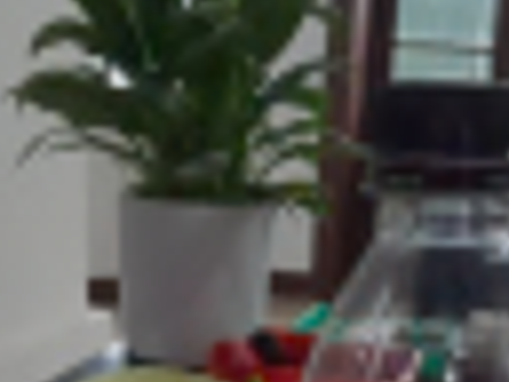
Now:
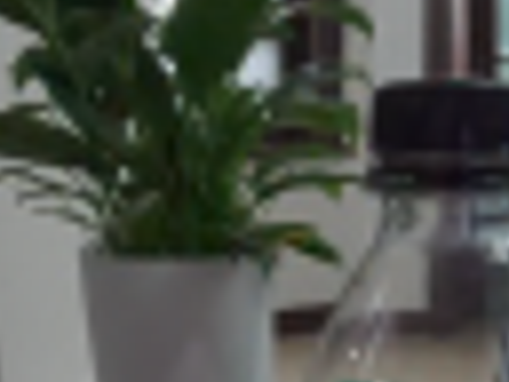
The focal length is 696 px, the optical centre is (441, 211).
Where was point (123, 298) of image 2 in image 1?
[168, 234]
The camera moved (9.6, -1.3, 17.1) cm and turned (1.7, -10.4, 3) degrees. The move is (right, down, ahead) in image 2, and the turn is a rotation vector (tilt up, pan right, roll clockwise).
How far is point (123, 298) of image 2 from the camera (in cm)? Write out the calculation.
Match in image 1: (168, 234)
Lens distortion: too large to triangulate
Depth by eye ≈ 46.4 cm
